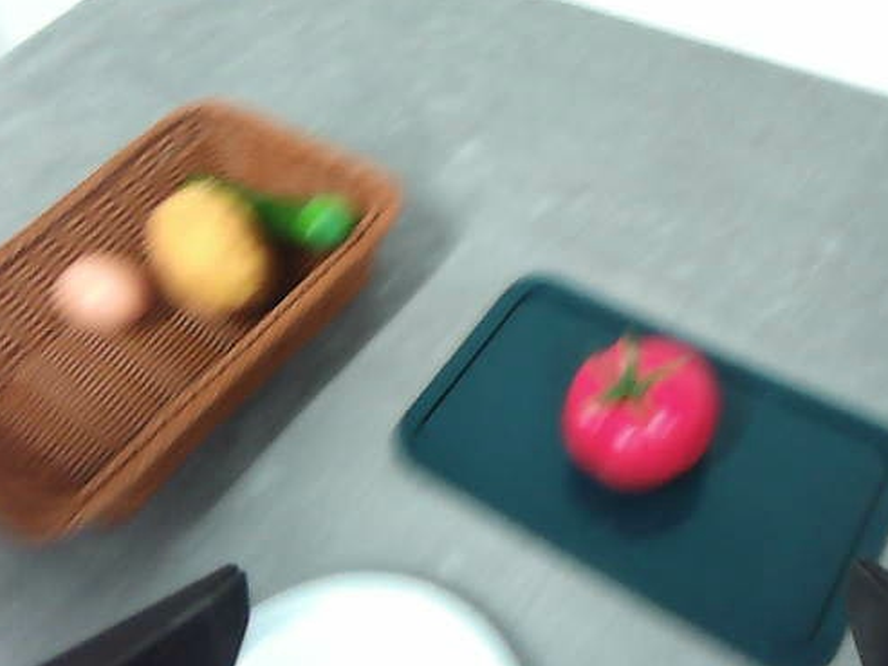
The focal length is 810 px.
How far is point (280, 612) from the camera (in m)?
0.419
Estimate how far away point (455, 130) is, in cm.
62.3
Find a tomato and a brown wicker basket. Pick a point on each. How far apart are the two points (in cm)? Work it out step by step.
Tomato: at (643, 403), depth ≈ 40.9 cm
Brown wicker basket: at (76, 421), depth ≈ 49.9 cm
Difference in the image plane ≈ 33.6 cm
Depth difference = 49.9 − 40.9 = 9.0 cm
Total distance = √(difference in the image plane² + depth difference²) = √(33.6² + 9.0²) = 34.8 cm
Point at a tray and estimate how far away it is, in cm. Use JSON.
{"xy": [742, 547], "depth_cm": 43.2}
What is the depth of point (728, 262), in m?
0.539
